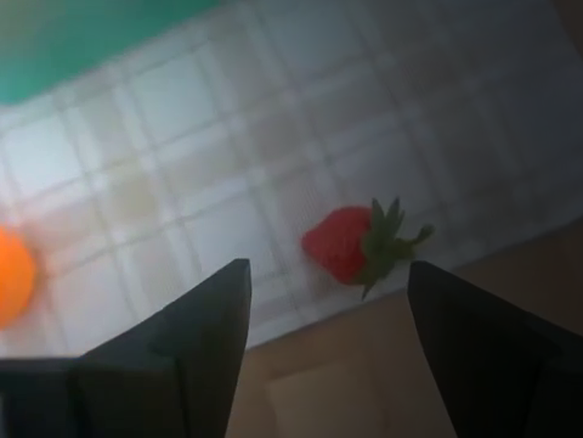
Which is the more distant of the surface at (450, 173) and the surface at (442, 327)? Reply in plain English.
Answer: I think the surface at (450, 173).
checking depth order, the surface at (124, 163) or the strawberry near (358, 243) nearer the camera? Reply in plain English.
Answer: It's the strawberry near (358, 243).
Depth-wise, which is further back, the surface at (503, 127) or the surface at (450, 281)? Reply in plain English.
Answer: The surface at (503, 127), by depth.
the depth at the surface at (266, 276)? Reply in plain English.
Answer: Somewhere near 17.6 cm.
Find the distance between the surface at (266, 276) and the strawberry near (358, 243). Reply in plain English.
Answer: Close to 4.6 cm.
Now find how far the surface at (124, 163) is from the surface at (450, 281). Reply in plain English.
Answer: Around 16.0 cm.
